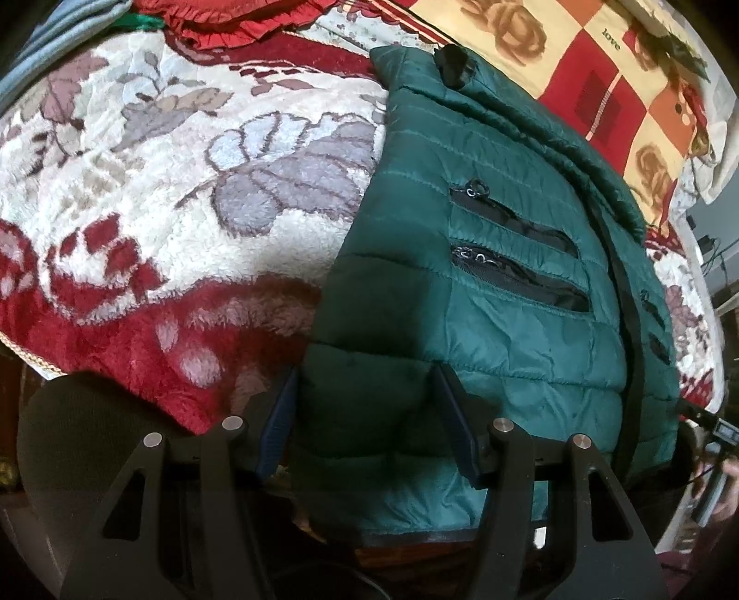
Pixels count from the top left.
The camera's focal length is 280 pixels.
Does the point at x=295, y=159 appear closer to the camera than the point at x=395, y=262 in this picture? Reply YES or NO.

NO.

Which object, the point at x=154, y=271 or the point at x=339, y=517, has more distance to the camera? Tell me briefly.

The point at x=154, y=271 sits farther back.

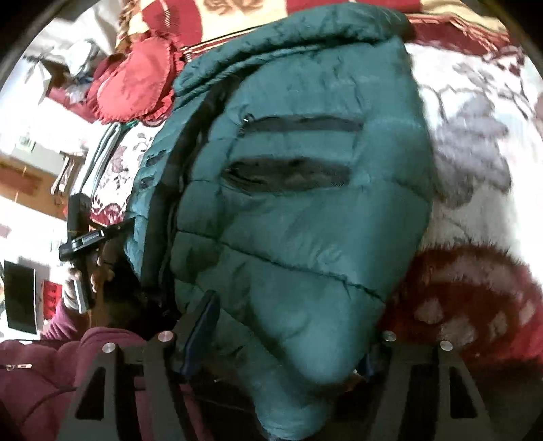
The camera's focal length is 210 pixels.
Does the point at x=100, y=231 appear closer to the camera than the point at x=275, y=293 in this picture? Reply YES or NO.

NO.

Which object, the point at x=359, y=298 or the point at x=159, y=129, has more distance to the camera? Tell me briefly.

The point at x=159, y=129 sits farther back.

